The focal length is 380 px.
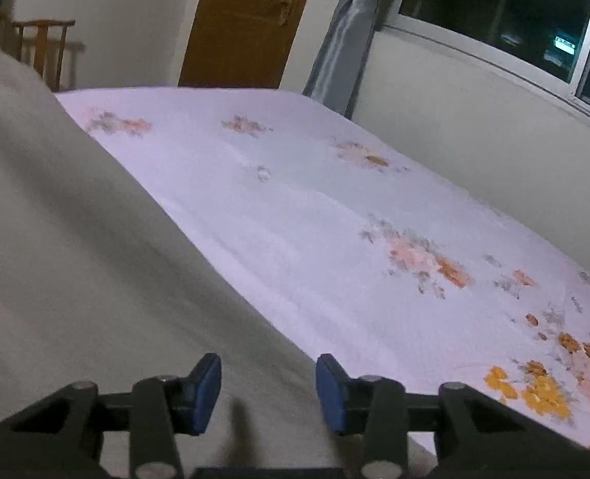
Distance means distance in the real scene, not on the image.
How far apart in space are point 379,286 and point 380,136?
4.135 feet

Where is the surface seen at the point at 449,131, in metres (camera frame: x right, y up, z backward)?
(0.586, 0.418, -1.335)

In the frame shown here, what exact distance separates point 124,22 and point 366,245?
2.120m

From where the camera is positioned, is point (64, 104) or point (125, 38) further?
point (125, 38)

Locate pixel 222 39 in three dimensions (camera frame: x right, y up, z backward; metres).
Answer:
(-0.383, 1.124, -1.906)

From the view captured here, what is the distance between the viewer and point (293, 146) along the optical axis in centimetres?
70.8

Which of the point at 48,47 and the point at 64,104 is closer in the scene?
the point at 64,104

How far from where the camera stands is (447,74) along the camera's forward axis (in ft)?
4.265

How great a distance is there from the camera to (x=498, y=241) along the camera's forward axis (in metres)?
0.627

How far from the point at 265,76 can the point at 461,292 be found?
165.8 cm

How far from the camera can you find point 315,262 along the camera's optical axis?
1.210 feet

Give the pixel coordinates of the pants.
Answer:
(12,231)

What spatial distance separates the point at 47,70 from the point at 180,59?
85.8cm

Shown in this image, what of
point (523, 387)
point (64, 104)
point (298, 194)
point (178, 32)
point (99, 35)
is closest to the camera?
point (523, 387)

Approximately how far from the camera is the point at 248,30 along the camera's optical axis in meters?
1.780

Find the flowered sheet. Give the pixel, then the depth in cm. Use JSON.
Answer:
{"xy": [383, 231], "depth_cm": 48.4}

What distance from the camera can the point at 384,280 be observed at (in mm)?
379

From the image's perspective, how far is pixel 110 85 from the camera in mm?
1940

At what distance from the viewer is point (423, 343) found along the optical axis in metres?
0.308
